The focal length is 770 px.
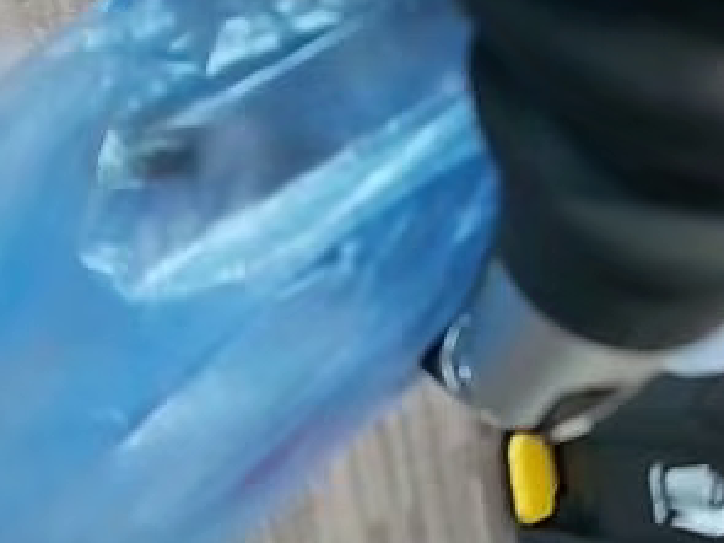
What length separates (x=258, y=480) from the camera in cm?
11.1

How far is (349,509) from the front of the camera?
2.684 feet

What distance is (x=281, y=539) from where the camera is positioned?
0.763 meters

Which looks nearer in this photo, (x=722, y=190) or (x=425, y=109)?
(x=722, y=190)

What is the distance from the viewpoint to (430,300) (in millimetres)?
102

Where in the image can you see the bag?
[111, 332]

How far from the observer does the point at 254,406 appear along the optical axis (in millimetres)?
104

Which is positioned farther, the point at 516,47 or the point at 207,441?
the point at 207,441

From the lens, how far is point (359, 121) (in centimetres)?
9.2

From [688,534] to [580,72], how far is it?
3.247 feet

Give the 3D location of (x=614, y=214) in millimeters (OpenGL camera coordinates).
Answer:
(22, 5, -66)

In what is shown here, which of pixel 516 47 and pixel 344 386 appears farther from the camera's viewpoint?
pixel 344 386

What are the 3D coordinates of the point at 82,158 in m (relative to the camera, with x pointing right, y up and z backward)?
(-0.033, 0.014, -0.094)

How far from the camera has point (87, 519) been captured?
0.359ft

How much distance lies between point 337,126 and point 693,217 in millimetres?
44

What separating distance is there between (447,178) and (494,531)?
0.937 meters

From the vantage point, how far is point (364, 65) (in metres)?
0.091

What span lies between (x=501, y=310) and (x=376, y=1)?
0.039 m
